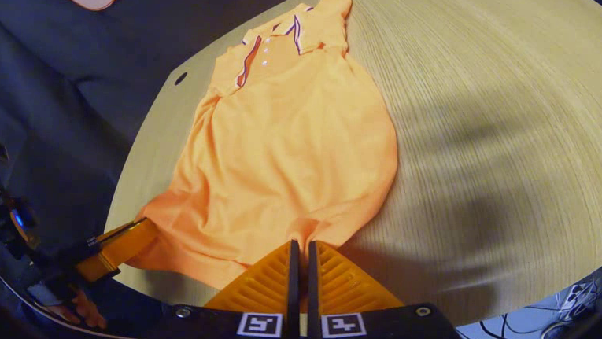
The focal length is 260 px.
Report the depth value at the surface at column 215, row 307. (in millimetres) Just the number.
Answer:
84
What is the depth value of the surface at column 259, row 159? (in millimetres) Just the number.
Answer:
262
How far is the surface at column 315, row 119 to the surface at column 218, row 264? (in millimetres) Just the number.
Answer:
191
